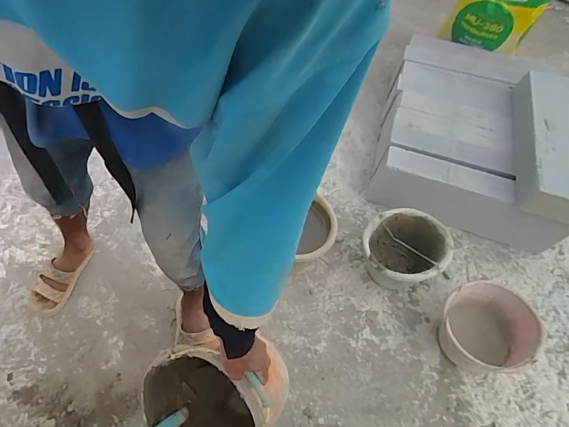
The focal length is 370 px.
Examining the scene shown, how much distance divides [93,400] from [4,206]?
0.759m

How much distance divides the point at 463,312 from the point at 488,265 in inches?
7.58

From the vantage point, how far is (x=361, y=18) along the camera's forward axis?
0.714 ft

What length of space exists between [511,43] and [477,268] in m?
0.959

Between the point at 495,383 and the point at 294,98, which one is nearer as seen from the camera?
the point at 294,98

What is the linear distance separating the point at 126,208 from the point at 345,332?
0.832m

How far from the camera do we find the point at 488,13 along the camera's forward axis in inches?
61.56

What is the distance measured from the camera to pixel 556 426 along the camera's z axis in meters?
1.125

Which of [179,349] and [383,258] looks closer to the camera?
[179,349]

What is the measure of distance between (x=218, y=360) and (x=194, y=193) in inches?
11.06

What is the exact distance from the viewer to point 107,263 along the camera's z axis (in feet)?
3.773

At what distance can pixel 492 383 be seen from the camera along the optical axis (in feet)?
3.751

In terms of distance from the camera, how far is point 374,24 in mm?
223

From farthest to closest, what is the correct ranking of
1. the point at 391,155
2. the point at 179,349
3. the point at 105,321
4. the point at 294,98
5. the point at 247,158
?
the point at 391,155 → the point at 105,321 → the point at 179,349 → the point at 247,158 → the point at 294,98

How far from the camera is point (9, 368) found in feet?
3.050

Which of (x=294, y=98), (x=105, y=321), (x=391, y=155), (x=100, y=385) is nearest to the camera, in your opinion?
(x=294, y=98)

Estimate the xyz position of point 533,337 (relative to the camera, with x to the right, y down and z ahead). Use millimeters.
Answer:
(631, 320, 1075)

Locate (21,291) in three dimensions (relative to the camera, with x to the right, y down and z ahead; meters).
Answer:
(-0.808, 0.241, 1.054)

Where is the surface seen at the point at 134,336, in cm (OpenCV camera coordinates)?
(-43.7, 35.4, 103.6)

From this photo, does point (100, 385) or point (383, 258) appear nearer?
point (100, 385)

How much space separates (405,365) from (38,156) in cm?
106.7

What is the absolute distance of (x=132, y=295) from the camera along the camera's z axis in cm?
110.1

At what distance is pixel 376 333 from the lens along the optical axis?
1164 millimetres
